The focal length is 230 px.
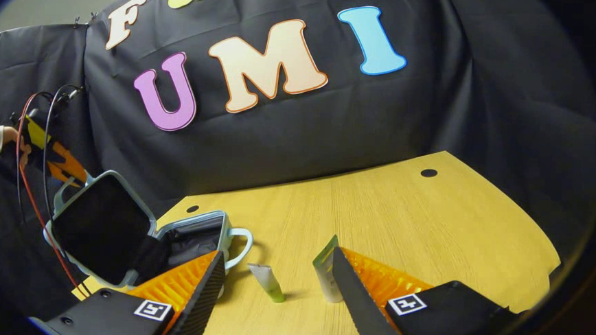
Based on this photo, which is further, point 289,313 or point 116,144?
point 116,144

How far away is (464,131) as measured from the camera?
0.672 metres

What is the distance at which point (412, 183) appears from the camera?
1.937 feet

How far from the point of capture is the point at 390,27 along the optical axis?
21.94 inches

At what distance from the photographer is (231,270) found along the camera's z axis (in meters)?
0.434

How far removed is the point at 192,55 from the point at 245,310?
0.873 m

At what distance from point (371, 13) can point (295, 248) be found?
0.851m

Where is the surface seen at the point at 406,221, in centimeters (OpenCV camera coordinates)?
(25.8, 14.4, 45.7)

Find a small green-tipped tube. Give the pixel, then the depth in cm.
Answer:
(268,283), 29.9 cm

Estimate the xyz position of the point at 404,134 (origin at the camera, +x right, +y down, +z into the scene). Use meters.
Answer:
(0.382, -0.128, 0.706)

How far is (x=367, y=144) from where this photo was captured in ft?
2.396

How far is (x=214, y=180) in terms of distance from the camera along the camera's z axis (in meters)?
0.827

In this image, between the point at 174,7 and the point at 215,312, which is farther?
the point at 174,7

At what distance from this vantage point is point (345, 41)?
597mm

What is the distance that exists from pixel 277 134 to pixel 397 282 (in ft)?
2.226

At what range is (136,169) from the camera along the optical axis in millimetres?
815

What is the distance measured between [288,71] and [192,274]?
2.268 feet

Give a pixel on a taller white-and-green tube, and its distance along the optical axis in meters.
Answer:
(325,271), 0.259 meters

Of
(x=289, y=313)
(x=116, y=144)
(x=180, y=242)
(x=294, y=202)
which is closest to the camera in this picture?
(x=289, y=313)
